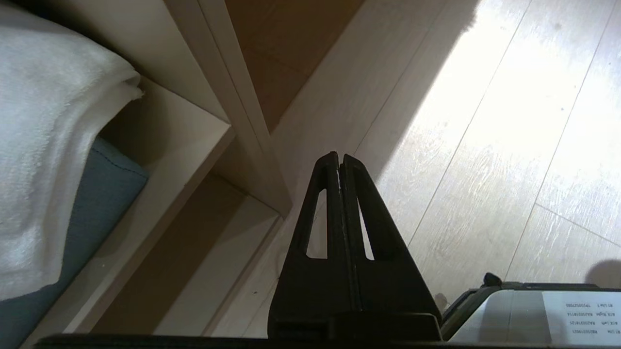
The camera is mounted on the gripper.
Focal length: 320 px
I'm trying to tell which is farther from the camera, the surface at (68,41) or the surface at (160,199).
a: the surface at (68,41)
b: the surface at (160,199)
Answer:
b
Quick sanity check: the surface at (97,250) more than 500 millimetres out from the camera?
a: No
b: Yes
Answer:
a
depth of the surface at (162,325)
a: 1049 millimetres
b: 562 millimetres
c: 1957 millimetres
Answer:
b
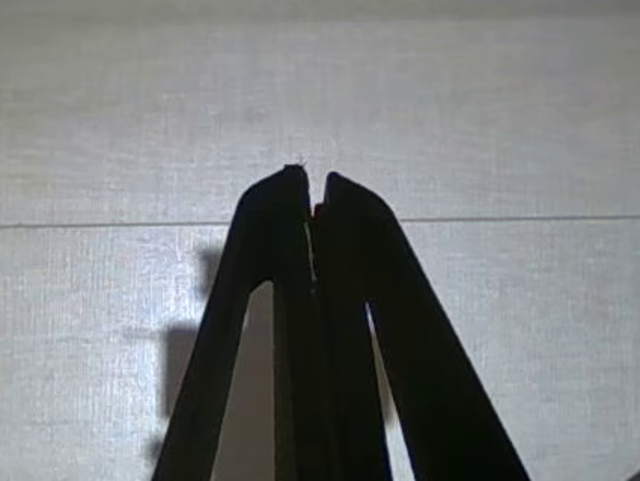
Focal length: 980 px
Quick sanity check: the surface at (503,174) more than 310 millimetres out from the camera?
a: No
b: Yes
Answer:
b
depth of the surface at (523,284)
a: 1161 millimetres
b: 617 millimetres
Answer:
b
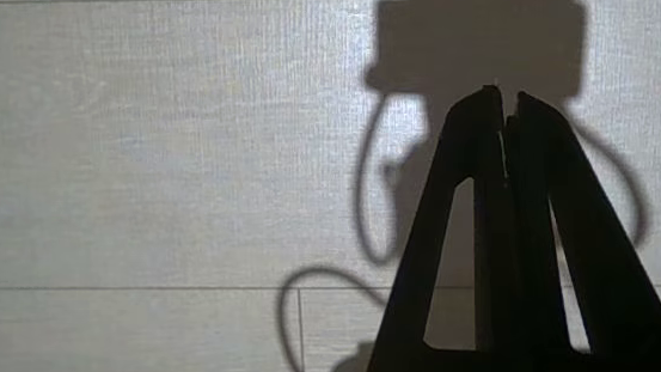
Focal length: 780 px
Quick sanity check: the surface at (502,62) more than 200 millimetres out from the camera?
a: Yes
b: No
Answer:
a
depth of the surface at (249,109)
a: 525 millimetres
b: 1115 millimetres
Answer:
a
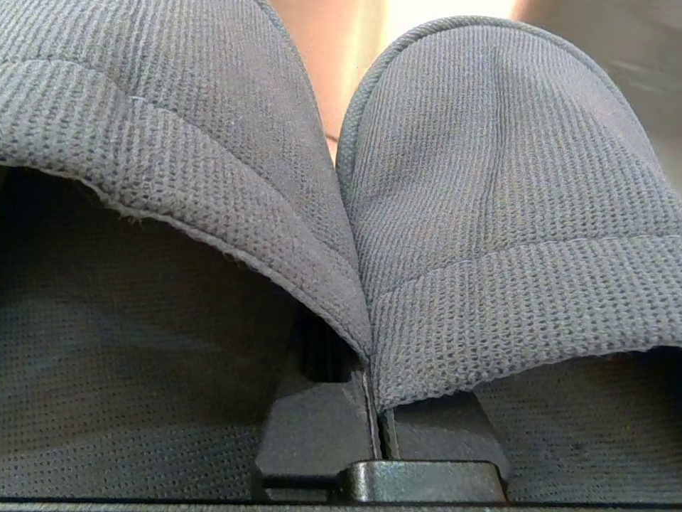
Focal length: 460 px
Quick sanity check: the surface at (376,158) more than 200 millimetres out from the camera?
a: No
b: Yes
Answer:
a
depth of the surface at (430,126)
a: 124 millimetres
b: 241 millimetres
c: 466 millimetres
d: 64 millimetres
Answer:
a
